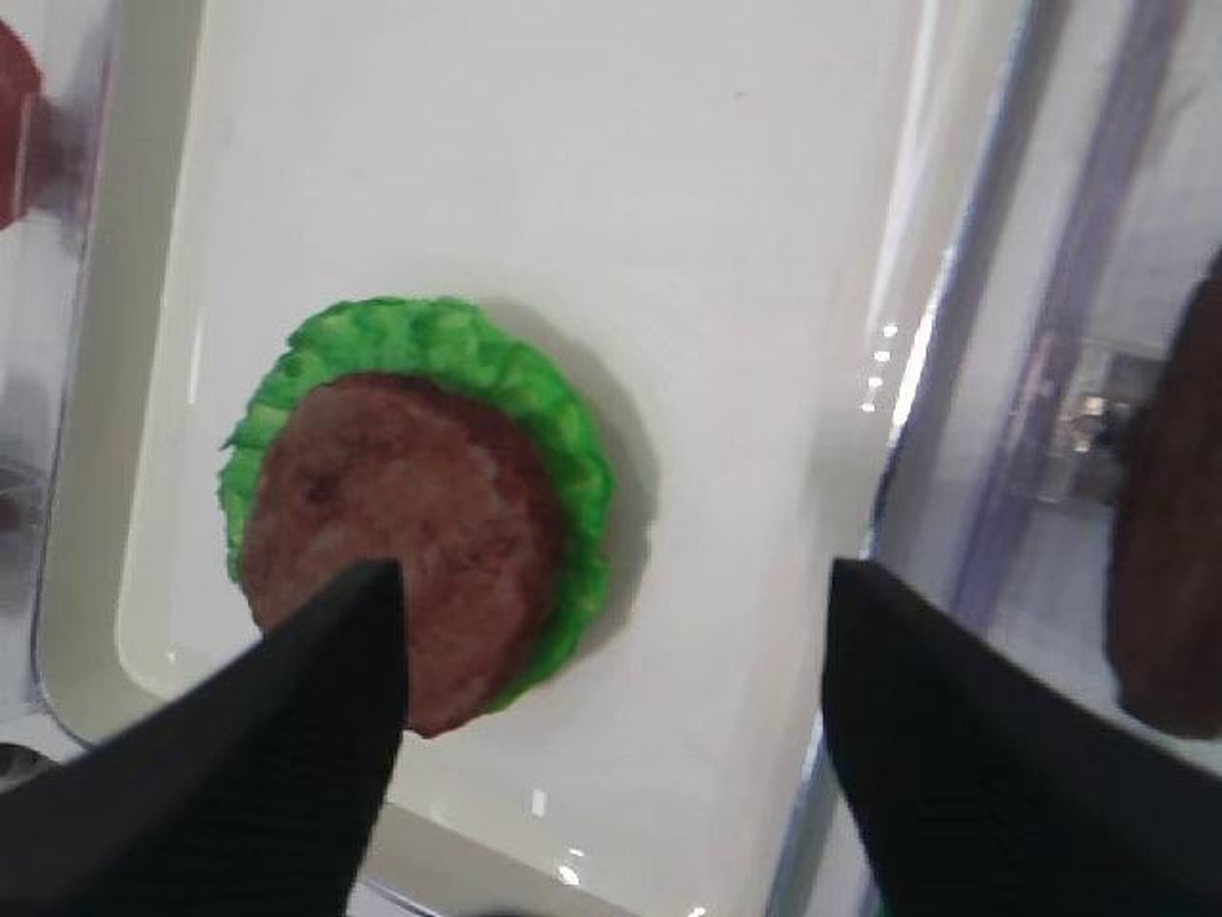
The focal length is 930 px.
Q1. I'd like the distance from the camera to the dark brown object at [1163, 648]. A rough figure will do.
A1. Its depth is about 14 centimeters.

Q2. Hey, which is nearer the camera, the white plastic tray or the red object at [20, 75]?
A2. The white plastic tray is closer to the camera.

